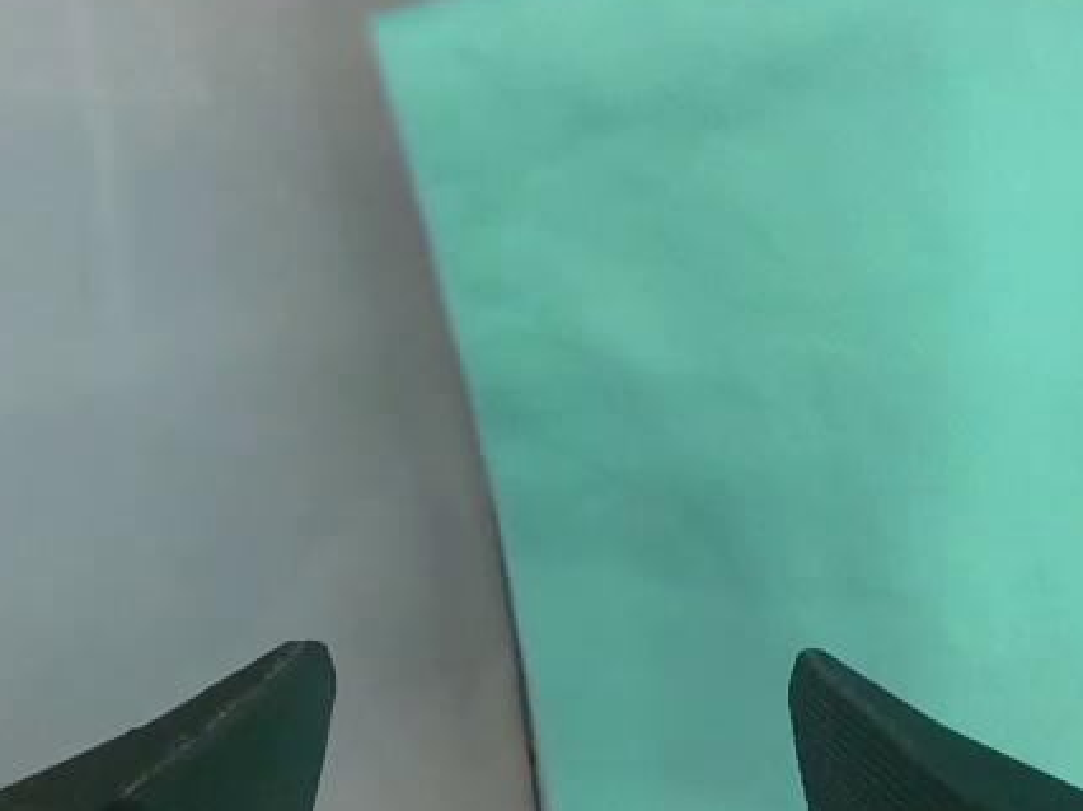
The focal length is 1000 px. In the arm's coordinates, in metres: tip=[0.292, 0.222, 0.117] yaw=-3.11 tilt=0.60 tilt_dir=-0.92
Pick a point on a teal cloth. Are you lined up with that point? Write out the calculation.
Teal cloth: pixel (919, 280)
Spot straight below the gripper: (683, 506)
Error right in the picture ≈ 0.041 m
Error up in the picture ≈ 0.049 m
Picture right, in the arm's axes = (cos(yaw), sin(yaw)) = (cos(-3.11), sin(-3.11)) = (-1.000, -0.032)
Picture up, in the arm's axes = (-sin(yaw), cos(yaw)) = (0.032, -1.000)
Move = error right · picture right + error up · picture up = 0.041 · (-1.000, -0.032) + 0.049 · (0.032, -1.000) = (-0.039, -0.050) m
New position = tip + move = (0.292, 0.222) + (-0.039, -0.050) = (0.253, 0.172) m
Distance to move = √((-0.039)² + (-0.050)²) = 0.063 m
Lined up (within 0.02 m)? 0.063 ≥ 0.02, so no
